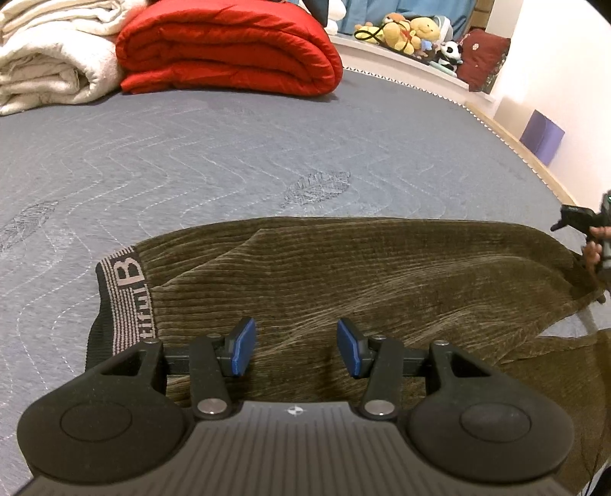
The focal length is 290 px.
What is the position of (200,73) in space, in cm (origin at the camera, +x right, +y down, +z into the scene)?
(-24.5, -46.1, 56.3)

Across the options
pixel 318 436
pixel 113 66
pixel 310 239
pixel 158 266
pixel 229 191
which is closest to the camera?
pixel 318 436

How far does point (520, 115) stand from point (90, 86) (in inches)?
74.52

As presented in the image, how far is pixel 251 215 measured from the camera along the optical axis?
0.333 m

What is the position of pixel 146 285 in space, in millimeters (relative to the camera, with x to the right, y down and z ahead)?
(-128, 22, 213)

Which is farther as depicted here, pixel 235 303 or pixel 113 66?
pixel 113 66

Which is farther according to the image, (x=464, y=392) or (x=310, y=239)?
(x=310, y=239)

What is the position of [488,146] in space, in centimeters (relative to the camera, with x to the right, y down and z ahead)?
(67.5, -40.2, 79.4)

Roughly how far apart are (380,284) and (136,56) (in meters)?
0.749

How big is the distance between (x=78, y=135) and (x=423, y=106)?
43.09 inches

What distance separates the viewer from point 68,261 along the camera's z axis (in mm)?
236

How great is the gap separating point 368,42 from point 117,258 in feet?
5.075

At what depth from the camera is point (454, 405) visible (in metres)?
0.056

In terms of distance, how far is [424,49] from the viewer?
1.062 m

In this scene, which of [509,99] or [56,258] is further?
[509,99]

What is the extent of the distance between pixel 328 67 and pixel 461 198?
442mm

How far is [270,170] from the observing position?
0.405m

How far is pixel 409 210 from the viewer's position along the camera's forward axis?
40.8 cm

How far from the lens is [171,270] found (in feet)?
0.754

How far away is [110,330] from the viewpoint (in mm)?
181

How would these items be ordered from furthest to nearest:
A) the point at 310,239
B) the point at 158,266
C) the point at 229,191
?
the point at 229,191
the point at 310,239
the point at 158,266

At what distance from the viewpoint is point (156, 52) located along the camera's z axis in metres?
0.488

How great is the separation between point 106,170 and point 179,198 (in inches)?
6.03
